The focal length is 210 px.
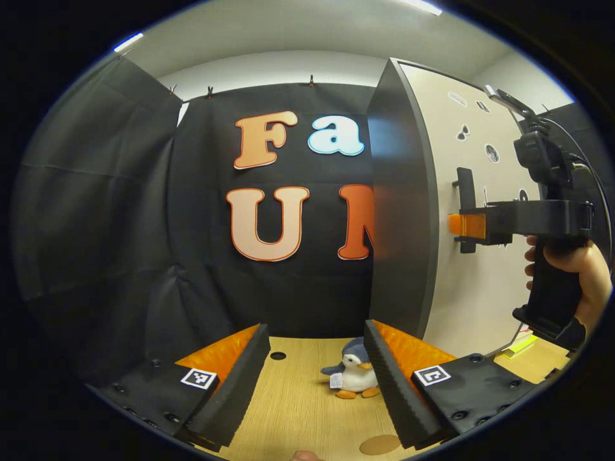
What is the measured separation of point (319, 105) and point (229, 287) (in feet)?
3.272

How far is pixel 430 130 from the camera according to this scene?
0.263 m

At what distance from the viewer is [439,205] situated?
26.1cm

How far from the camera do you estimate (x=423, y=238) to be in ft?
0.945

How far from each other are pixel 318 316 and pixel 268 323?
213mm

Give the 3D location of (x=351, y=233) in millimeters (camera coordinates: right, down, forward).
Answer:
(155, 11, 712)

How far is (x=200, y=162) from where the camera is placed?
75.7cm

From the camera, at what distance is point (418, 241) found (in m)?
0.305

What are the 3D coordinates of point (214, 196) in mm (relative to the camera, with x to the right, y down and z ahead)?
(-377, -156, 764)

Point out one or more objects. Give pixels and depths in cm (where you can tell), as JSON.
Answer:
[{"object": "wooden table", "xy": [296, 410]}, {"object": "toy penguin", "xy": [355, 378], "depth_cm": 36.1}]

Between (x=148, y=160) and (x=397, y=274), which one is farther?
(x=148, y=160)

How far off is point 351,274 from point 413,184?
0.485m

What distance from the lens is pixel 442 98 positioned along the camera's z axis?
0.848 feet

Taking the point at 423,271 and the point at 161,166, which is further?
the point at 161,166

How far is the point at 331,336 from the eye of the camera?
72.7cm

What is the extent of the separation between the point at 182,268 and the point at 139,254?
8.01 inches

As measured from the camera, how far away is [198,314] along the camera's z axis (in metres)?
0.728

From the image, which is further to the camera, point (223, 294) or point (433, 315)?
point (223, 294)
